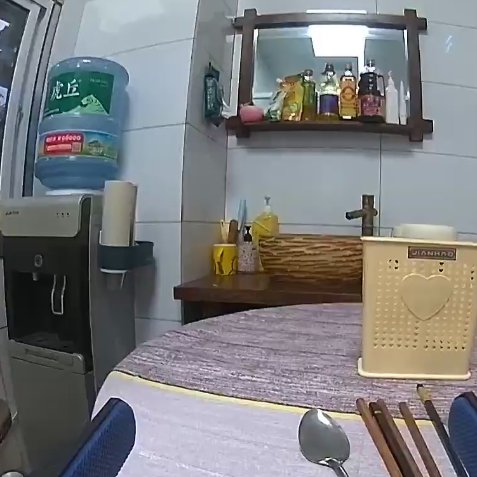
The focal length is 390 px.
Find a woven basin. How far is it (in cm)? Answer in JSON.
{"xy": [303, 256], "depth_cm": 104.0}
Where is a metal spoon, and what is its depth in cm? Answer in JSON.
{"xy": [324, 443], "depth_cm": 26.7}
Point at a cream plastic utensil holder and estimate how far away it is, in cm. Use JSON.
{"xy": [420, 288], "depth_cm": 39.9}
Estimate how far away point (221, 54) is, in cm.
125.5
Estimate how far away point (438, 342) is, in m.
0.407
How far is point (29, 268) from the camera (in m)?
0.881
